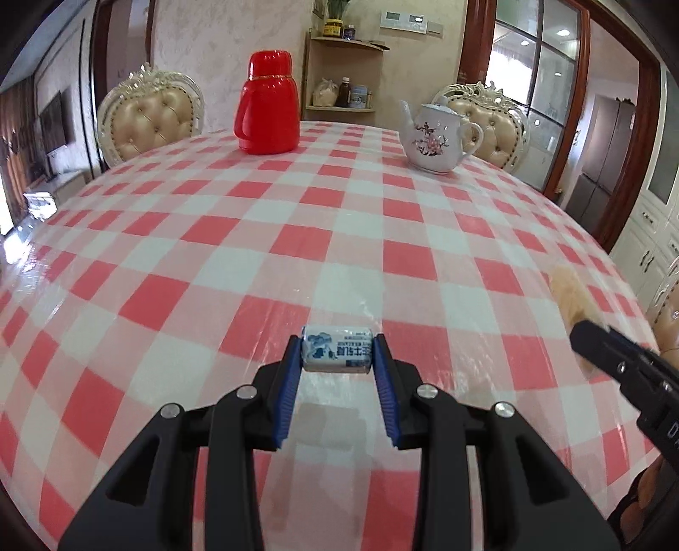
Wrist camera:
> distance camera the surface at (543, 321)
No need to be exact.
207 mm
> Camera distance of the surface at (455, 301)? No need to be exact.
219 mm
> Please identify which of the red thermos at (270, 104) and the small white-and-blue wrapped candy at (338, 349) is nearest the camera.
the small white-and-blue wrapped candy
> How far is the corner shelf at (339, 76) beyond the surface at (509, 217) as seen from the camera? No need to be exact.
625 mm
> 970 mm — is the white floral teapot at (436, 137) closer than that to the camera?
yes
